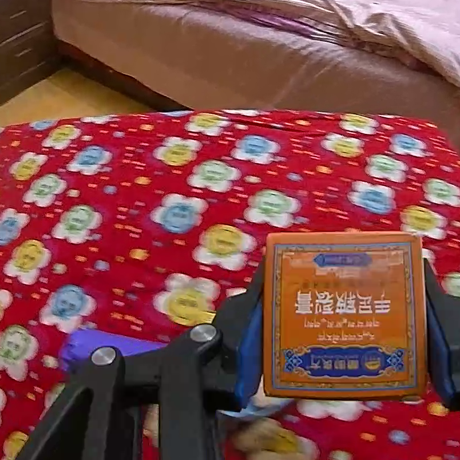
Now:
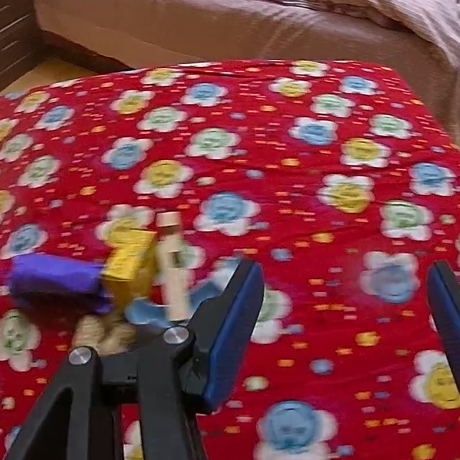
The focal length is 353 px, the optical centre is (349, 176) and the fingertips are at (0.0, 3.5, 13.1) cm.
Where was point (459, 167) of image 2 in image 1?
out of view
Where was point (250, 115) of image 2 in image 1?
[307, 177]
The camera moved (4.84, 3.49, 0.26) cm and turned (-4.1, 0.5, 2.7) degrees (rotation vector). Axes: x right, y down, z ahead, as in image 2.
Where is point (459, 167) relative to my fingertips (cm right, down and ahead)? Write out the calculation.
Same point in image 1: out of view, so can't triangulate
Depth ≈ 30.4 cm
Right of the camera ≈ 9.8 cm
Down from the camera ≈ -0.8 cm
From the fingertips = (right, down, depth) - fingertips = (9.8, -0.8, 30.4) - (0.0, 3.5, 13.1) = (9.8, -4.3, 17.3) cm
Between the fingers? no
